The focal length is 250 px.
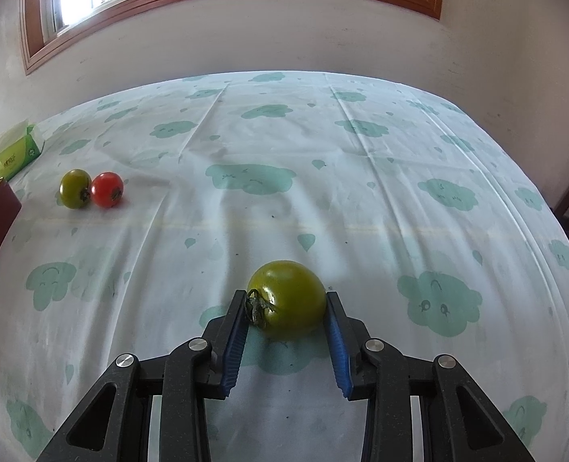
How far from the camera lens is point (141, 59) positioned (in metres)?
0.54

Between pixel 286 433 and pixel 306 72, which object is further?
pixel 306 72

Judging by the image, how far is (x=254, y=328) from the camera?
0.390 ft

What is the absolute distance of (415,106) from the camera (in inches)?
13.80

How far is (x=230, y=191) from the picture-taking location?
0.608ft

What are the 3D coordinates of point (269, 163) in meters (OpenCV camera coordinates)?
(-0.013, -0.059, 0.211)

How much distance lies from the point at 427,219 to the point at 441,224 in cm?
1.3

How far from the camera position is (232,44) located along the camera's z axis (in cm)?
54.6

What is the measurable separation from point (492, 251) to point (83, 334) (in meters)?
0.30

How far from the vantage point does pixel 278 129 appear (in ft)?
0.84

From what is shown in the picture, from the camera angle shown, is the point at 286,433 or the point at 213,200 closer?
the point at 286,433

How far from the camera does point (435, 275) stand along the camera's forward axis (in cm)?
14.0

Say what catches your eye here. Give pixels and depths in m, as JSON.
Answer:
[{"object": "smaller green tomato", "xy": [75, 188], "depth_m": 0.159}]

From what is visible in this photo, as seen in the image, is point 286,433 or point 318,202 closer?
point 286,433

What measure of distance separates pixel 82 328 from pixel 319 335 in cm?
14.5

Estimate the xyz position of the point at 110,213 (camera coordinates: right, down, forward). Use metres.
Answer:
(-0.145, -0.015, 0.170)

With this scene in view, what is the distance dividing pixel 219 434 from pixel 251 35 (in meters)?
0.78

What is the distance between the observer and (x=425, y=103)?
0.37 metres
